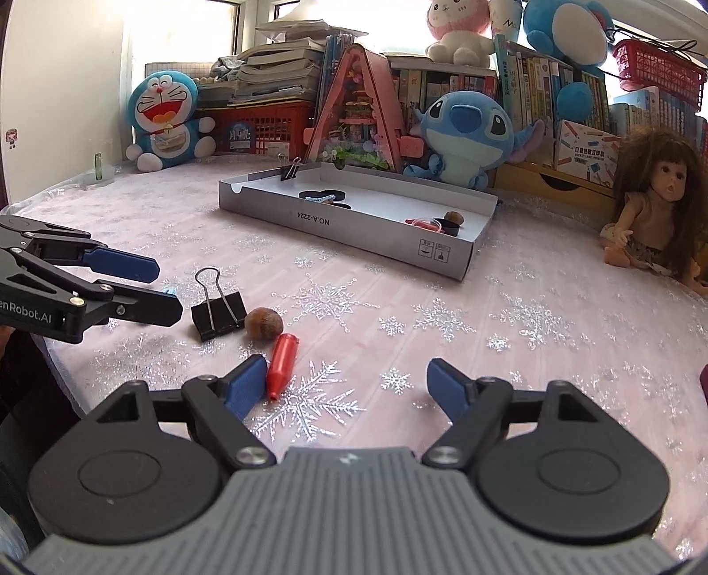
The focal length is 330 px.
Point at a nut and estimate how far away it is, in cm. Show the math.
Position in the image: (263, 323)
Opposite edges: (263, 307), (263, 343)
Apparent span = 343 - 307 = 36 px
Real span ≈ 2.1 cm
Distance = focal length * real span / apparent span = 330 * 2.1 / 36 = 19.2 cm
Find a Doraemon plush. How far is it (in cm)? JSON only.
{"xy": [165, 119], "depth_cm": 59.8}
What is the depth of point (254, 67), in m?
0.61
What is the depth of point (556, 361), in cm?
18.4
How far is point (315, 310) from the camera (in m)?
0.22
